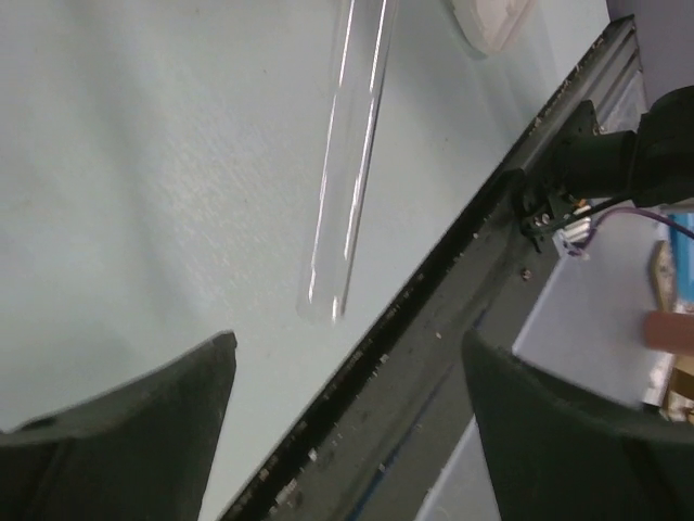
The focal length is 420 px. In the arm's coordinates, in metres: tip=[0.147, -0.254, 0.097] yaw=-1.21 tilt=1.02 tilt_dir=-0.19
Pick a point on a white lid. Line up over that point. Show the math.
White lid: at (490, 22)
Where the gripper would land: (234, 289)
Gap right in the image ~ 0.218 m
Gap up in the image ~ 0.197 m
Image right, in the arm's axes = (cos(yaw), sin(yaw)) = (cos(-1.21), sin(-1.21)) = (0.353, -0.936)
Image up, in the arm's axes = (-sin(yaw), cos(yaw)) = (0.936, 0.353)
Move = gap right * image right + gap up * image up = 0.218 * (0.353, -0.936) + 0.197 * (0.936, 0.353) = (0.261, -0.135) m
Goal = tip + move = (0.147, -0.254) + (0.261, -0.135) = (0.408, -0.389) m
Length of the move = sqrt(0.261**2 + (-0.135)**2) = 0.294 m
Lined up before the move (within 0.02 m)? 0.294 >= 0.02, so no
